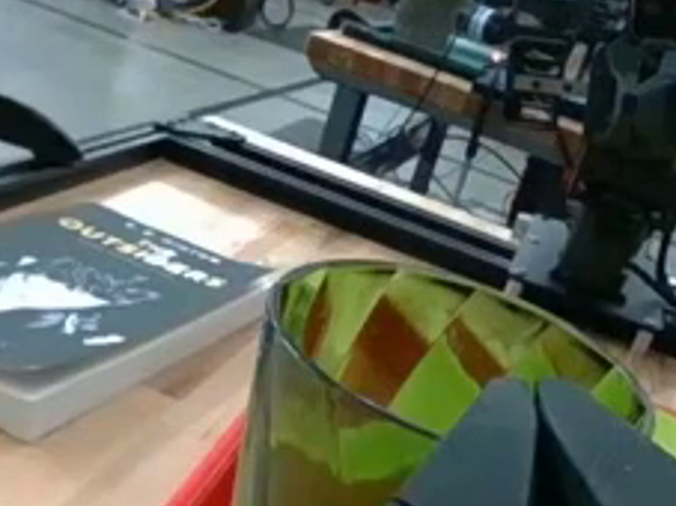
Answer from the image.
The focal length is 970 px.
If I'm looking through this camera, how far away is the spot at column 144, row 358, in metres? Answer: 0.488 metres
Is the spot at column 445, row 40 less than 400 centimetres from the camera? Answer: Yes
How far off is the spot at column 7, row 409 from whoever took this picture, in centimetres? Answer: 42.4 centimetres
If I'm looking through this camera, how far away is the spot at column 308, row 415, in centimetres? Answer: 15.7 centimetres
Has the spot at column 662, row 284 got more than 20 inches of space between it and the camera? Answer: Yes
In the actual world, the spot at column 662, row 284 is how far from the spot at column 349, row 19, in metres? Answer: 1.455 metres
